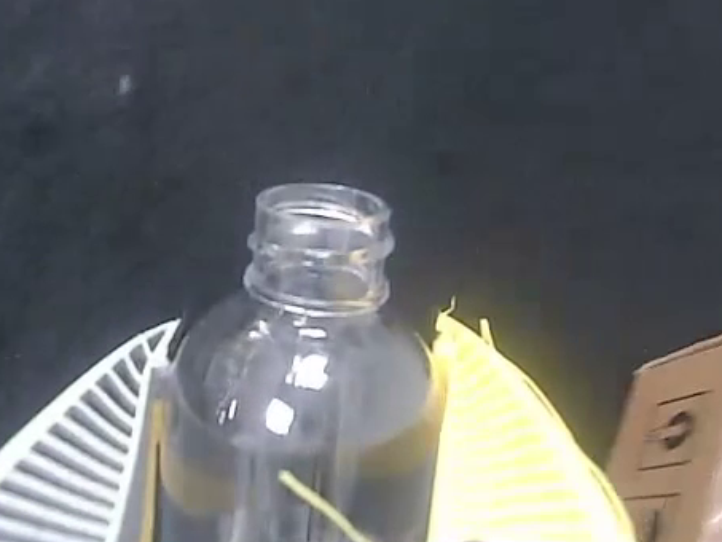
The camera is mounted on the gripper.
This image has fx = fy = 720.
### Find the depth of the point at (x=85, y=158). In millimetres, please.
Approx. 215 mm.

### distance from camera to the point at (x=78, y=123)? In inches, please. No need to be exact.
Approx. 9 in.

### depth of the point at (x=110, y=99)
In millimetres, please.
Approx. 228 mm.

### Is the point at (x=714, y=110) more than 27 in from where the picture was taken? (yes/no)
No.

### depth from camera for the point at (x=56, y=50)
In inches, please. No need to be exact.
Approx. 9 in.

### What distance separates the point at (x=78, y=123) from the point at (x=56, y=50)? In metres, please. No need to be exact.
Approx. 0.03 m.

